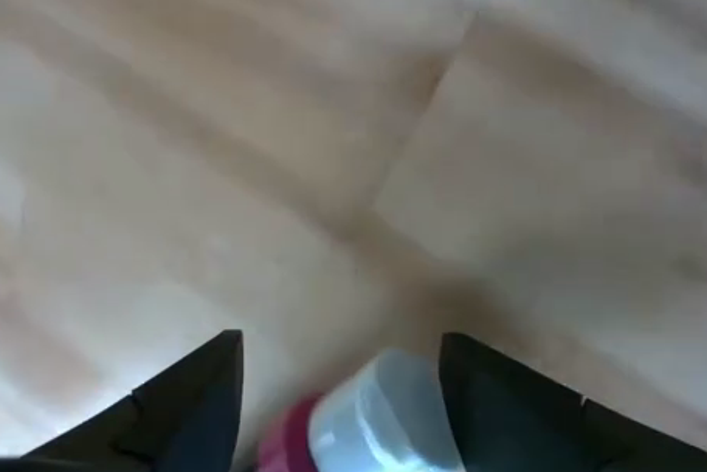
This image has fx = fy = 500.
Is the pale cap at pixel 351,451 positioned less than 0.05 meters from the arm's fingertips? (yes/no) yes
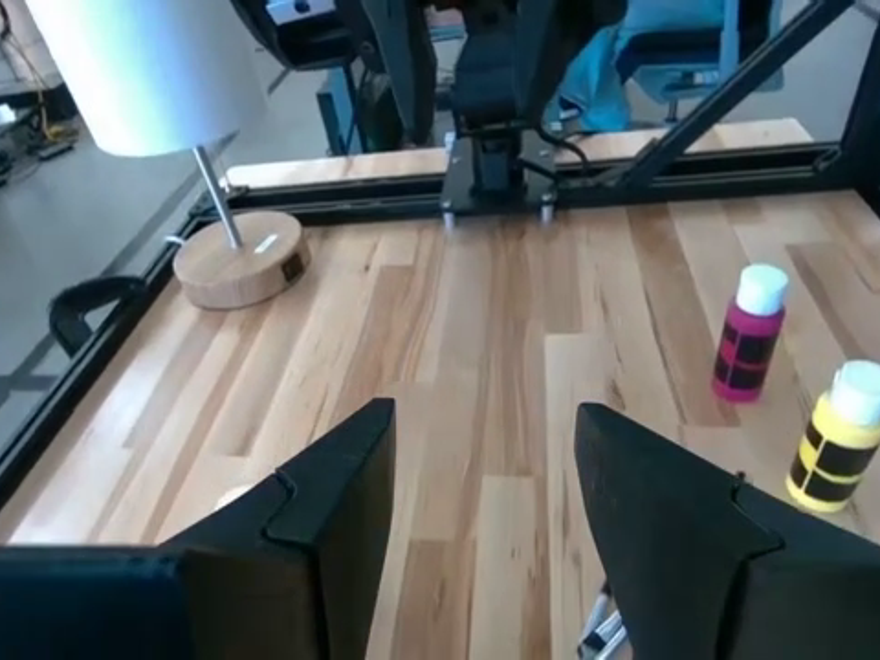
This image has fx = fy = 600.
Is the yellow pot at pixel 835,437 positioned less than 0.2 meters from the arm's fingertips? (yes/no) no
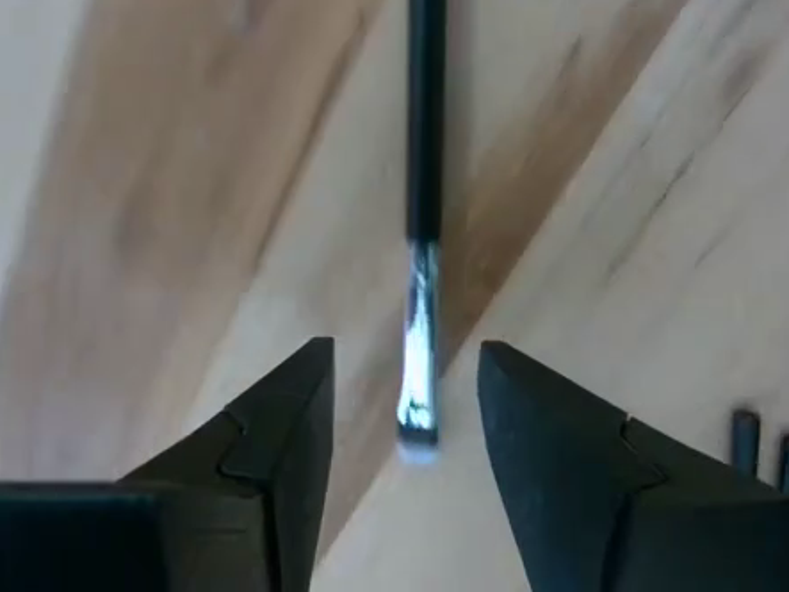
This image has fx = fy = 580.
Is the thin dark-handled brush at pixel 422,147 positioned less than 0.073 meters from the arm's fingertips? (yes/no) yes
